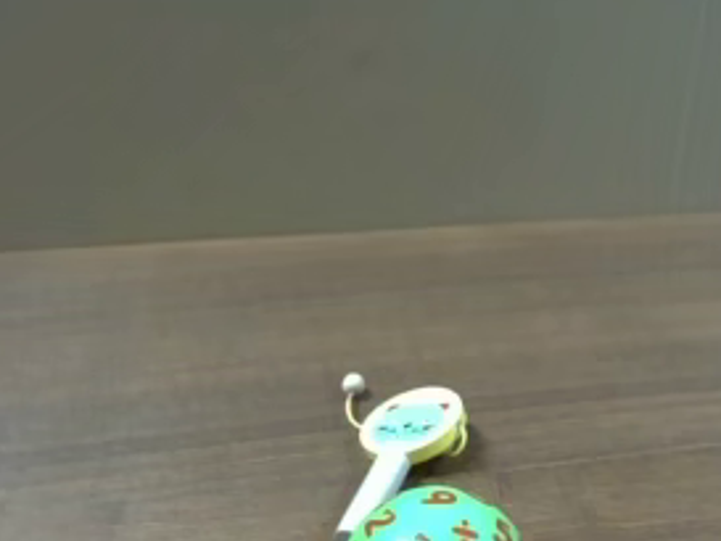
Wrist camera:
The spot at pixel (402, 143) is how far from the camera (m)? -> 0.610m
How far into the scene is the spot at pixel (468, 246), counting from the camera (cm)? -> 60.3cm
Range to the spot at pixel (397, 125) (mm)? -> 603mm
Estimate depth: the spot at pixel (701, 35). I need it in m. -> 0.584m
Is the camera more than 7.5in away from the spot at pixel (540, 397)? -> yes
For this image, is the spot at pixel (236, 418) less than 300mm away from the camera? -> no
